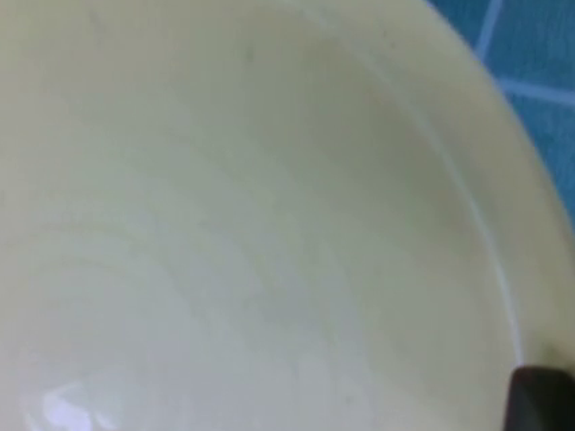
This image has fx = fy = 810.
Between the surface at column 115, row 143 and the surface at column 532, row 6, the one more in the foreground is the surface at column 115, row 143.
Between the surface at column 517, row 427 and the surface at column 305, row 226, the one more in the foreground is the surface at column 517, row 427.
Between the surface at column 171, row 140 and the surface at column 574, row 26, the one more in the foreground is the surface at column 171, row 140.
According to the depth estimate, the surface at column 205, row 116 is fourteen centimetres from the camera.
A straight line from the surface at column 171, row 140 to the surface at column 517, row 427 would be seven centimetres long.
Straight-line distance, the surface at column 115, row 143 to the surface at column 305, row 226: four centimetres.
